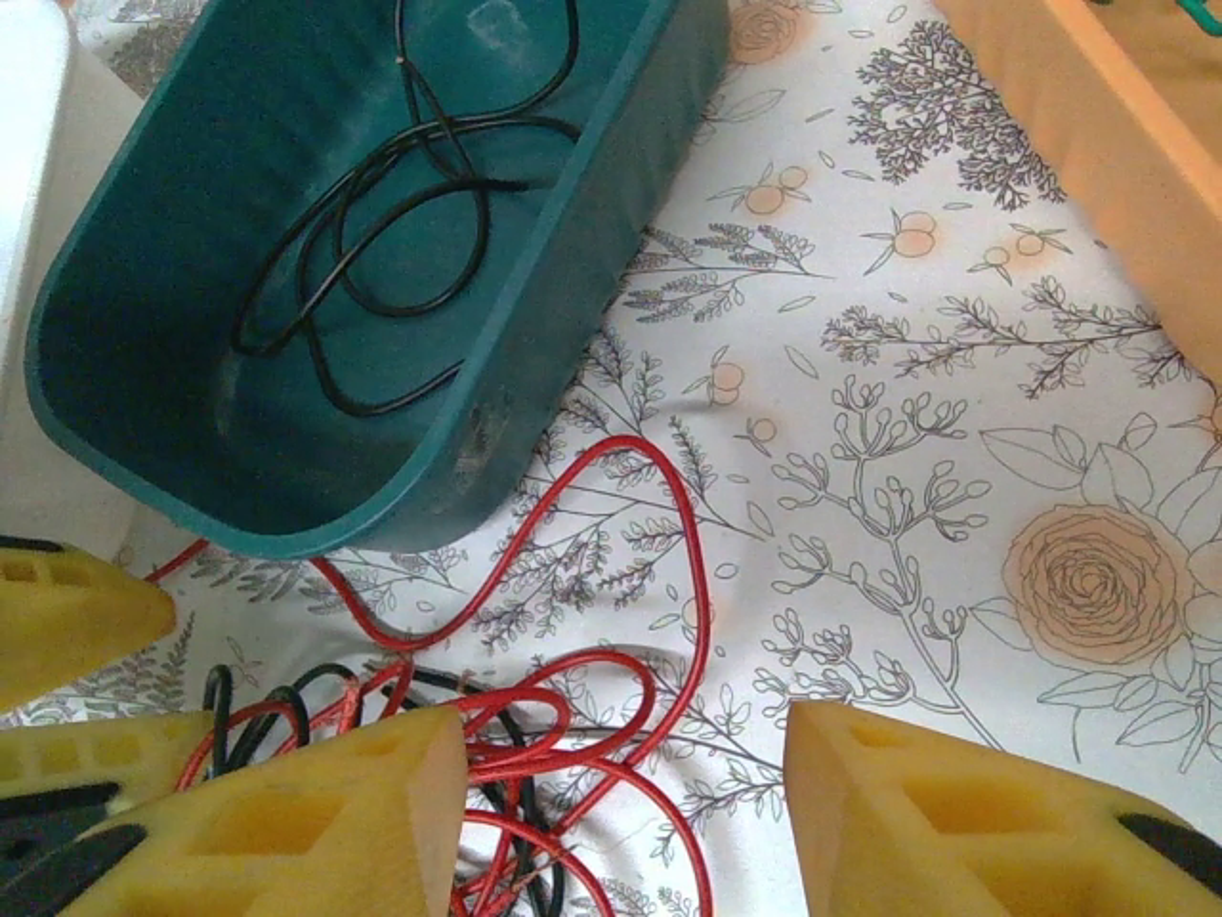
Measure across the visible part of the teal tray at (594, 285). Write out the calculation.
True span ≈ 16.5 cm
Edges: (145, 106), (593, 334)
Span in pixels = √((593 − 145)² + (334 − 106)²) = 503 px
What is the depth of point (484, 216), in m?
0.261
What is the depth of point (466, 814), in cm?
19.5
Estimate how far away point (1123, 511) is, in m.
0.179
